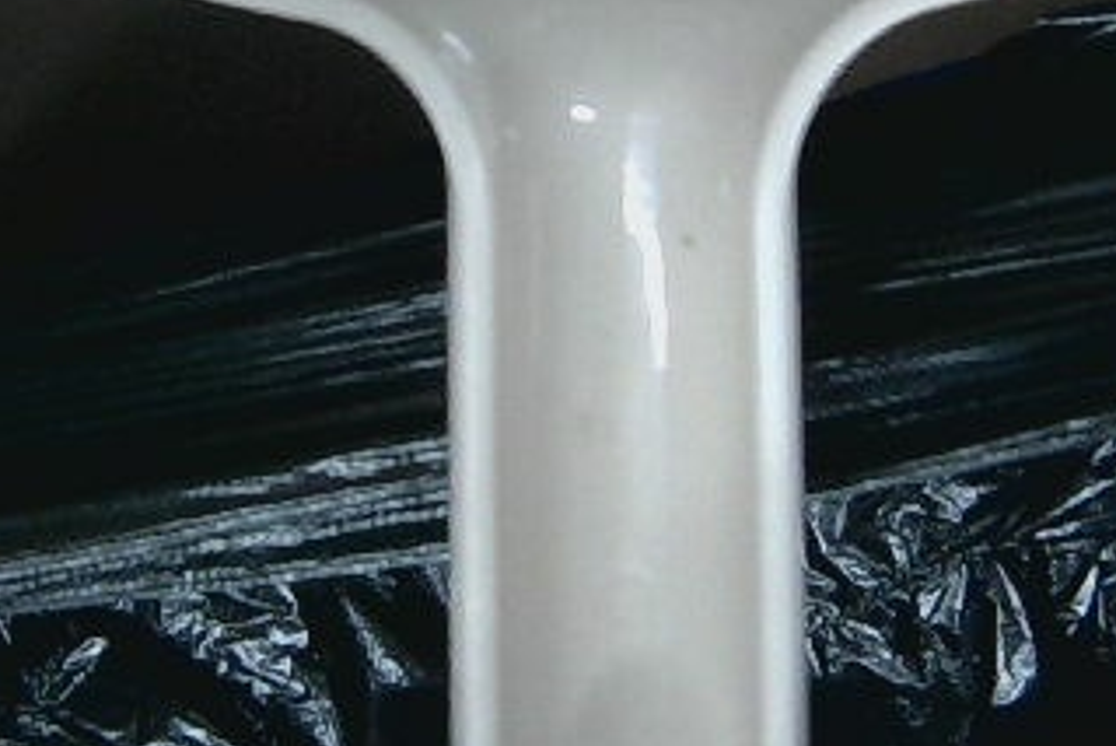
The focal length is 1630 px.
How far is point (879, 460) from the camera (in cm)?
18.6
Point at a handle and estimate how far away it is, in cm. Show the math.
Pixel: (620, 134)
Edge pixels: (453, 516), (799, 516)
Size in pixels = 799 - 453 = 346 px
Actual size ~ 2.9 cm
Distance = focal length * actual size / size in pixels = 1630 * 2.9 / 346 = 13.7 cm
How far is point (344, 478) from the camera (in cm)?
19.5
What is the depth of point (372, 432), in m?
0.201
